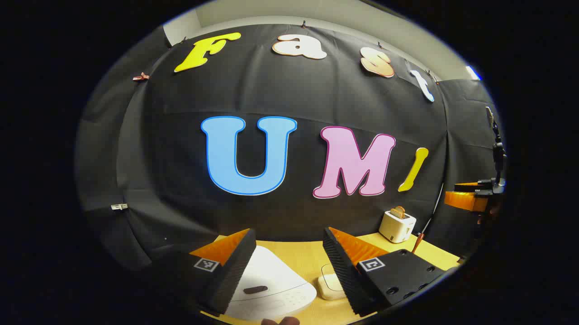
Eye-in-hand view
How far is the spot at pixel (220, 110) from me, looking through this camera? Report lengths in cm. 42.7 cm
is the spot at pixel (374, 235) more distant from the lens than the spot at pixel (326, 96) yes
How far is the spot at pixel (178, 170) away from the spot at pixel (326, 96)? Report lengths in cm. 64.8 cm
